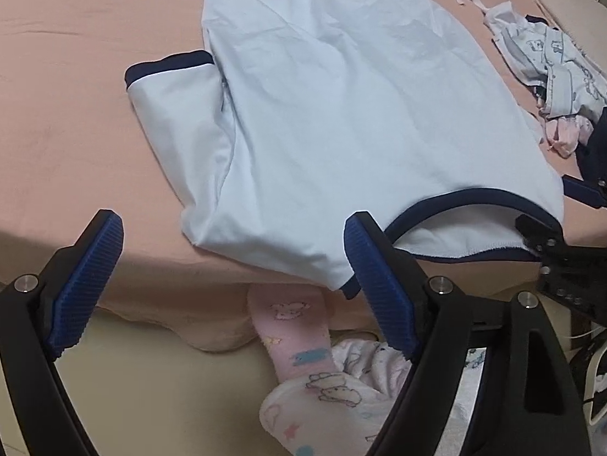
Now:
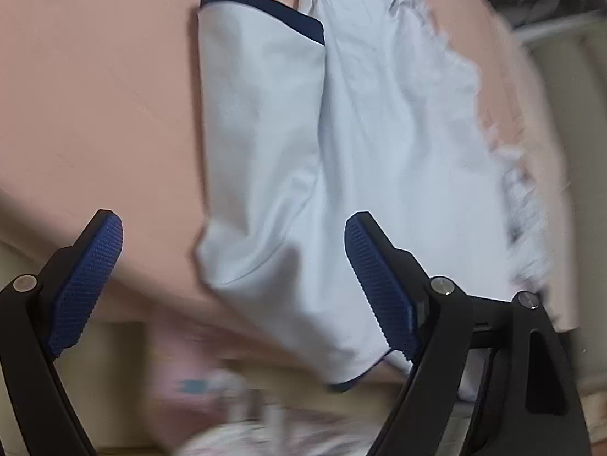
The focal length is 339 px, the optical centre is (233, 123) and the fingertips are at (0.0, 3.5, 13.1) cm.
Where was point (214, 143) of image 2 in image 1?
[164, 164]
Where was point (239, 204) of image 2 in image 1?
[185, 189]
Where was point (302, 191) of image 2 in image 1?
[224, 162]
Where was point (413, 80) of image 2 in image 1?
[328, 24]
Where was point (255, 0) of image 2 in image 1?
[149, 69]
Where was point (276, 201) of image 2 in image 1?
[210, 176]
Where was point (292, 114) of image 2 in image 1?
[192, 120]
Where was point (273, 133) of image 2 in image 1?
[183, 139]
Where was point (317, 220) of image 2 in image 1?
[247, 175]
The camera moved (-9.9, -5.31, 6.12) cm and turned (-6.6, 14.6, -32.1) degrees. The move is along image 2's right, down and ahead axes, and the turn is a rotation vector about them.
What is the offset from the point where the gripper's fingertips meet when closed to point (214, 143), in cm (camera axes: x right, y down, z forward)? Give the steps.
In image 1: (164, 164)
Lens distortion: small
With the camera's turn undone = (164, 164) rotated by (6.6, -14.6, 32.1) degrees = (70, 56)
Disparity in x = 70 - 214 = -144 px
Pixels from centre = 70 - 233 = -163 px
Depth = (focal length * move right - pixels from centre * move ahead) / disparity = (339 * (-9.9) - (-163) * 6.12) / (-144) = (-3356.1 - (-997.56)) / (-144) = -2358.54 / (-144) = 16.4 cm
Right of the camera = (x - centre x) * depth / focal length = (214 - 233) * 16.4 / 339 = -0.9 cm
Down from the camera = (y - centre y) * depth / focal length = (143 - 123) * 16.4 / 339 = 1.0 cm
Offset = (right, down, depth) - fingertips = (-0.9, 1.0, 16.4) - (0.0, 3.5, 13.1) = (-0.9, -2.5, 3.3) cm
Would closing now pinch that exact spot? no
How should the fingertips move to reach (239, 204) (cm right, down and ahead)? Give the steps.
In image 1: (185, 189)
Lens distortion: small
With the camera's turn undone = (185, 189) rotated by (6.6, -14.6, 32.1) degrees = (77, 92)
Disparity in x = 77 - 239 = -162 px
Pixels from centre = 77 - 233 = -156 px
Depth = (focal length * move right - pixels from centre * move ahead) / disparity = (339 * (-9.9) - (-156) * 6.12) / (-162) = (-3356.1 - (-954.72)) / (-162) = -2401.38 / (-162) = 14.8 cm
Right of the camera = (x - centre x) * depth / focal length = (239 - 233) * 14.8 / 339 = 0.3 cm
Down from the camera = (y - centre y) * depth / focal length = (204 - 123) * 14.8 / 339 = 3.5 cm
Offset = (right, down, depth) - fingertips = (0.3, 3.5, 14.8) - (0.0, 3.5, 13.1) = (0.3, 0.0, 1.7) cm
Would closing now pinch that exact spot? no
